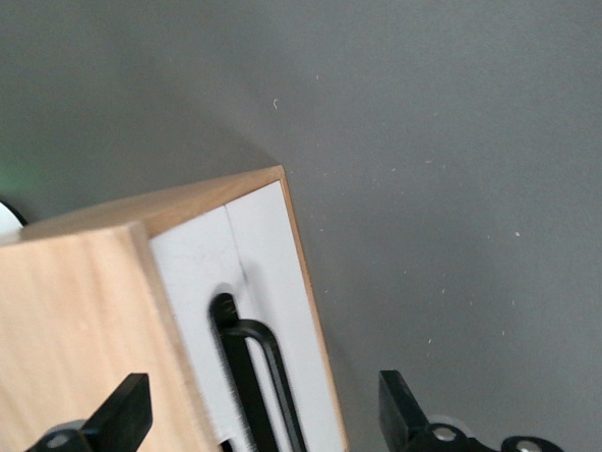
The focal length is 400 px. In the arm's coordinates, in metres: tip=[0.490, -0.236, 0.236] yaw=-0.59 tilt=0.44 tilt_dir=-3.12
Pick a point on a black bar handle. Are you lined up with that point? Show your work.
Black bar handle: pixel (263, 407)
Going straight down, the gripper lands at: (370, 234)
Error right in the image ~ -0.048 m
Error up in the image ~ -0.094 m
Image right, in the arm's axes = (cos(yaw), sin(yaw)) = (cos(-0.59), sin(-0.59)) = (0.831, -0.556)
Image up, in the arm's axes = (-sin(yaw), cos(yaw)) = (0.556, 0.831)
Move = error right * image right + error up * image up = -0.048 * (0.831, -0.556) + (-0.094) * (0.556, 0.831) = (-0.092, -0.051) m
New position = tip + move = (0.490, -0.236) + (-0.092, -0.051) = (0.398, -0.287) m
Length of the move = sqrt((-0.092)**2 + (-0.051)**2) = 0.105 m
Lined up (within 0.02 m)? 0.105 >= 0.02, so no
